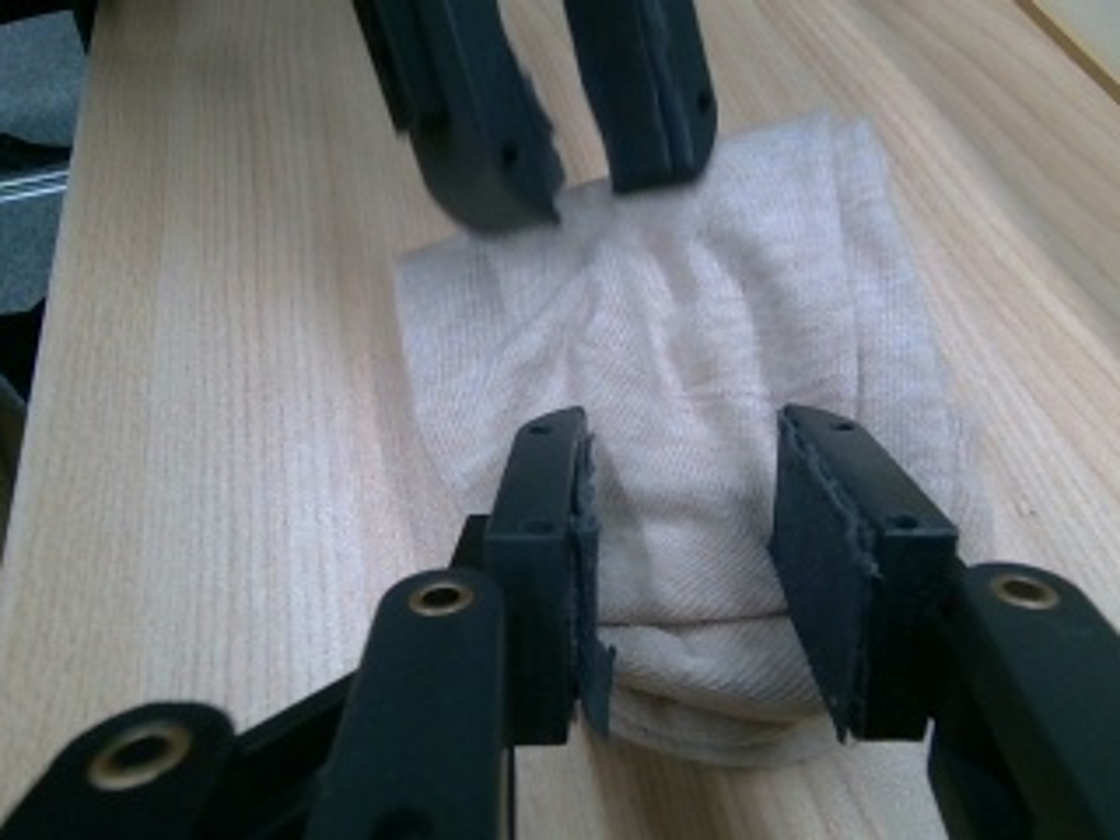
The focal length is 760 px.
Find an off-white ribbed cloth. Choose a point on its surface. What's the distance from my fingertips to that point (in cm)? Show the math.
Where the fingertips would meet: at (678, 464), depth ≈ 11.2 cm
Off-white ribbed cloth: at (715, 302), depth ≈ 10.6 cm
Ahead = object depth - fingertip depth = 10.6 - 11.2 = -0.6 cm
Right of the fingertips ≈ 0.5 cm
Down from the fingertips ≈ -2.3 cm
Total distance = √(ahead² + right² + down²) = √((-0.6)² + 0.5² + (-2.3)²) = 2.4 cm
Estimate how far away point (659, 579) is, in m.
0.09
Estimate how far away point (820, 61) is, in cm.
19.0
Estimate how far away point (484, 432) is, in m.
0.10
